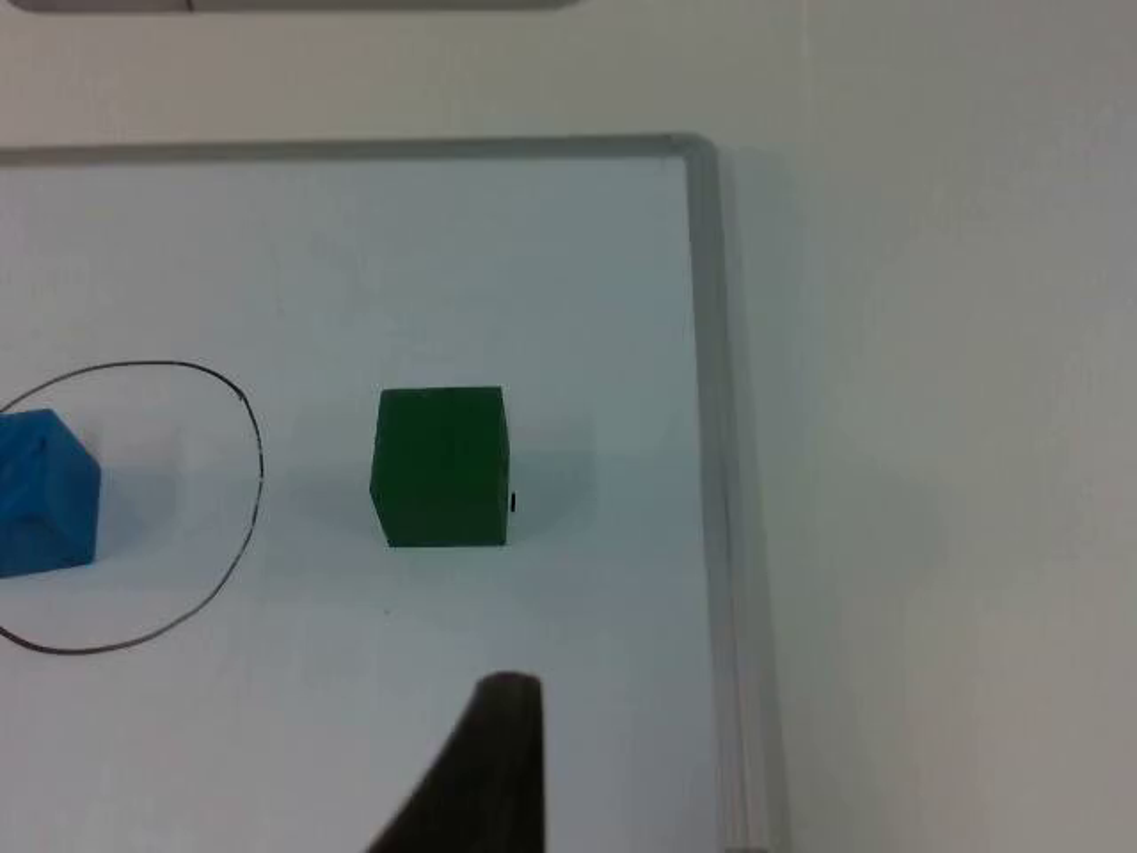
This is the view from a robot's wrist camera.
If a spotlight crossed the photo starting at the right edge, would it light the blue cube at (38,491) after or before lighting the centre?
=> After
A card covers exactly one half of the image, left or right. Which half must it be if the blue cube at (38,491) is hidden?
=> Left
